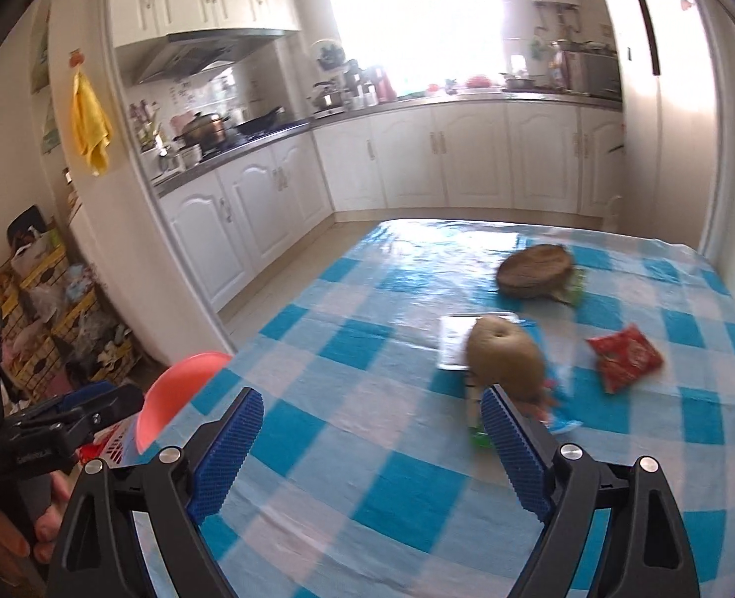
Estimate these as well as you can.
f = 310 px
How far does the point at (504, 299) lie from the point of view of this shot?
29 cm, roughly.
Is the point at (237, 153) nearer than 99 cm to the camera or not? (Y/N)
N
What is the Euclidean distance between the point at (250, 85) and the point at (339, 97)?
Straight line: 76 cm.
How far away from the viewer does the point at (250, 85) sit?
185 cm or so.
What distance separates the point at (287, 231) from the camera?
Somewhere near 179 cm.
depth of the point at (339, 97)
187 cm, roughly.
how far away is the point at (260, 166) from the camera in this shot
It's roughly 152 cm from the lens.
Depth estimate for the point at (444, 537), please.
I'd estimate 13 cm.
